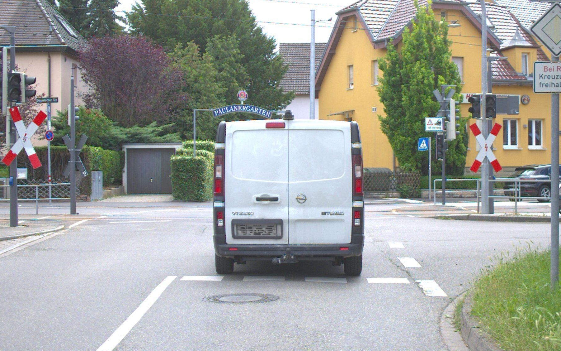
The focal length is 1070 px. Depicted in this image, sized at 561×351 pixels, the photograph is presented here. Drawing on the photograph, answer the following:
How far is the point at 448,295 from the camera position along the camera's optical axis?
11810 millimetres

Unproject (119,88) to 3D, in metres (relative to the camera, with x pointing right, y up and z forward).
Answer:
(-8.37, 4.46, 55.27)

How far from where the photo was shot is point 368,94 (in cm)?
5740

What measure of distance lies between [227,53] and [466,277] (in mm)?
49948

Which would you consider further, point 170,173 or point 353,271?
point 170,173

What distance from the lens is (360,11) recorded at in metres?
57.3

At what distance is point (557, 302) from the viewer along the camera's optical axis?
9.15 metres

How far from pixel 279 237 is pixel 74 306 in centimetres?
273

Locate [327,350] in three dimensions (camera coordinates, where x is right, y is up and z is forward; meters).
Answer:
(0.37, -1.36, 8.40)

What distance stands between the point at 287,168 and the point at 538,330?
5079 millimetres

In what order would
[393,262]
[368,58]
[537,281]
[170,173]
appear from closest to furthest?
[537,281] < [393,262] < [170,173] < [368,58]

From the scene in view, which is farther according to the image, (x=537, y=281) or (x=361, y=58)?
(x=361, y=58)

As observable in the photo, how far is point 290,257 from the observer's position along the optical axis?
1229 cm

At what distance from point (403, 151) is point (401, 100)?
2981mm

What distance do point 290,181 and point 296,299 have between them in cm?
170

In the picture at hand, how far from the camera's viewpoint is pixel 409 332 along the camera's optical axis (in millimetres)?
9405

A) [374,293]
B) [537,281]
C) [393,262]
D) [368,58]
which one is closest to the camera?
[537,281]

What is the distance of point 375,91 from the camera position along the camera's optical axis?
56626 mm

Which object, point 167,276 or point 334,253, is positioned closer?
point 334,253

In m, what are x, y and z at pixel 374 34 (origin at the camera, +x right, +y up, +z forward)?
(5.00, 7.46, 56.67)

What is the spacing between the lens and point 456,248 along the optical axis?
695 inches

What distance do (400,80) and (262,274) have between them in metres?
39.3

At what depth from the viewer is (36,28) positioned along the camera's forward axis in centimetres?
5630
